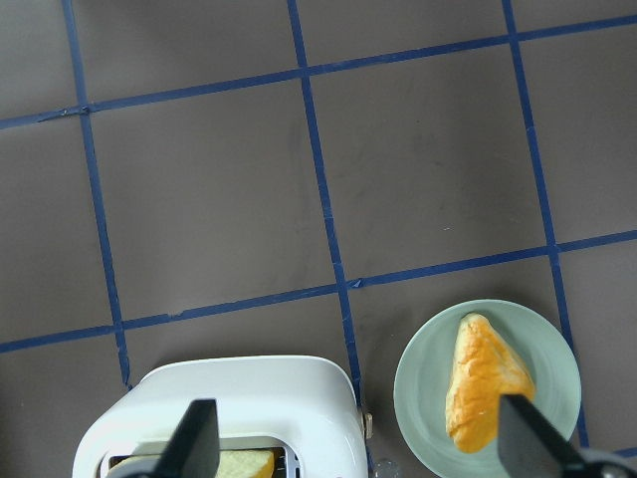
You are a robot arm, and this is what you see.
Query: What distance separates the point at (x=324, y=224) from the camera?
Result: approximately 506 millimeters
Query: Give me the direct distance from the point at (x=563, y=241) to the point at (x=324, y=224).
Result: approximately 267 millimeters
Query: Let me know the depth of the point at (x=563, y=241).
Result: approximately 512 millimeters
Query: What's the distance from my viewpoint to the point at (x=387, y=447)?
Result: approximately 505 millimeters
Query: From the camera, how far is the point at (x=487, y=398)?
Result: approximately 459 millimeters
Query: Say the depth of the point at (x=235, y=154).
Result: approximately 503 millimeters
